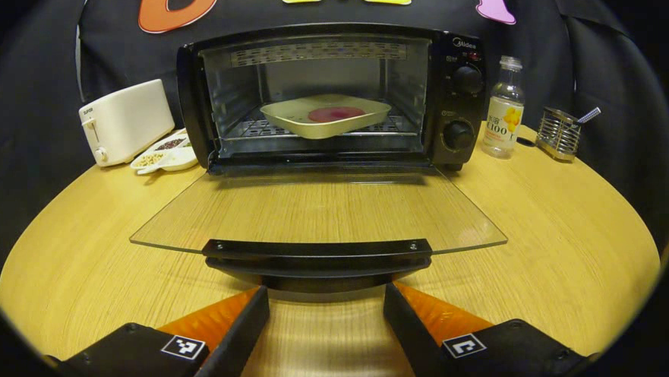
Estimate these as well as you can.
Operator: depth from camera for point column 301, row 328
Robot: Roughly 131 millimeters.
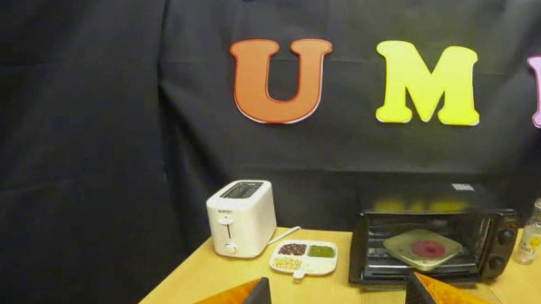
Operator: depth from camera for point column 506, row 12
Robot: Roughly 699 millimeters.
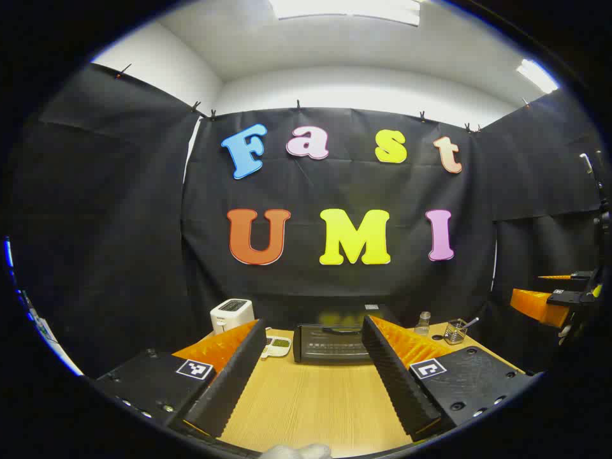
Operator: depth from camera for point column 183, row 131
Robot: Roughly 905 millimeters.
